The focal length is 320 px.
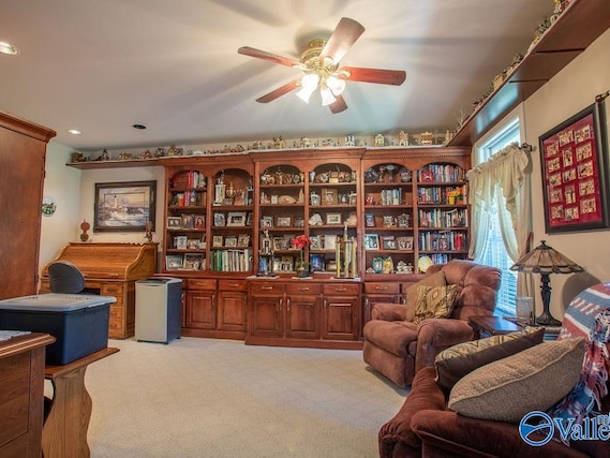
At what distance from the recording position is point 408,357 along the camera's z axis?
2627 millimetres

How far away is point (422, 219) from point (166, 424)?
11.5 ft

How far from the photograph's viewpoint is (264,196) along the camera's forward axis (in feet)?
14.9

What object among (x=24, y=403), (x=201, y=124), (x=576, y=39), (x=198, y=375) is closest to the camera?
(x=24, y=403)

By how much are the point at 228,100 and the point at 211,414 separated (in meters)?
2.87

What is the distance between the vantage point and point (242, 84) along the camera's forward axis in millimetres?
3028

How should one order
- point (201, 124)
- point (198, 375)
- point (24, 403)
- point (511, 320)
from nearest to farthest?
point (24, 403)
point (511, 320)
point (198, 375)
point (201, 124)

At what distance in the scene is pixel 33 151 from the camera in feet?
4.63

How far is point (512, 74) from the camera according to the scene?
2.30 meters

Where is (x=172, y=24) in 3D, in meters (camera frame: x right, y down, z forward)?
(-0.91, -1.41, 2.22)

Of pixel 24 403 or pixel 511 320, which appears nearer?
pixel 24 403

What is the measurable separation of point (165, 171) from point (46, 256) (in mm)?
2094

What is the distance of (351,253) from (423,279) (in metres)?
0.98

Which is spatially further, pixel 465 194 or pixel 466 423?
pixel 465 194

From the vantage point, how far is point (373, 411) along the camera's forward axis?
231cm

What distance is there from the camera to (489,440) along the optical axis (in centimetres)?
102

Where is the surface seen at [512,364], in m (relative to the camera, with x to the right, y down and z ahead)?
(0.71, 0.46, 1.09)

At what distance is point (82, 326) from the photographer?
138 cm

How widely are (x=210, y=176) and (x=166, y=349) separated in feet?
7.51

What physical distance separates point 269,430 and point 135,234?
390 cm

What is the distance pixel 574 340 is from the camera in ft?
3.43

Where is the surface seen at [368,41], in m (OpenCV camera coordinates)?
(0.47, -1.41, 2.41)
